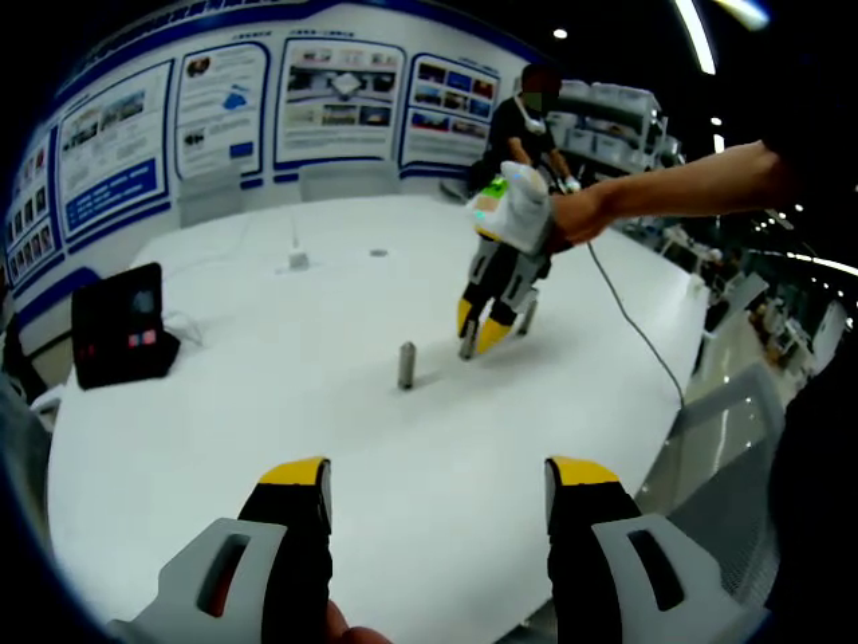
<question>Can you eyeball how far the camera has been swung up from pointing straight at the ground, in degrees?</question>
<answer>55 degrees</answer>
